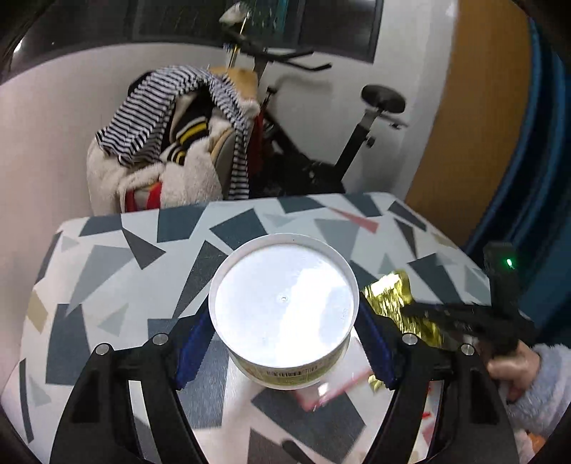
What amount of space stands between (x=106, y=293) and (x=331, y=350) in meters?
0.328

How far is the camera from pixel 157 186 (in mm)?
567

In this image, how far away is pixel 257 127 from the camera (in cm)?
77.3

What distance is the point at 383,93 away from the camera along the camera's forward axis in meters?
0.691

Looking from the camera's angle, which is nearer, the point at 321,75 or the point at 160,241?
the point at 160,241

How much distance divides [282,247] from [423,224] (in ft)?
1.859

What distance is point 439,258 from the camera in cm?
41.5

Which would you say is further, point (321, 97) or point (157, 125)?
point (321, 97)

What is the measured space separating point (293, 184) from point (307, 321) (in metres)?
0.969

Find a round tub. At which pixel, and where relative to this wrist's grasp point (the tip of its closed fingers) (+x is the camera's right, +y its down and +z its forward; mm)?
(284, 311), offset (0, -2, -35)

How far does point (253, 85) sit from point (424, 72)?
88.6cm

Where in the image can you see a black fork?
(296,446)

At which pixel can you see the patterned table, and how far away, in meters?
(118,268), 0.281 meters

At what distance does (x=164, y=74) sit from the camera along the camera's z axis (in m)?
0.508

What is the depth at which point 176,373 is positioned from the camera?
59 millimetres

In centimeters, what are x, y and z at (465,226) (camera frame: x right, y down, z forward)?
(63.1, -3.9, 56.7)

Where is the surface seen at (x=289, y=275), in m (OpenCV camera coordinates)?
(0.003, 0.019, 0.106)

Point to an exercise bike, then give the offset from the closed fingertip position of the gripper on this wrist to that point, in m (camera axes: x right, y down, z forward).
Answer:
(353,147), offset (0.312, -0.436, 0.765)

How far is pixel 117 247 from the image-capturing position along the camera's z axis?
1.026 feet

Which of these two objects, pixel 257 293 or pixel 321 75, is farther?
pixel 321 75

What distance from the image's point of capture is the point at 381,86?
72.8 cm
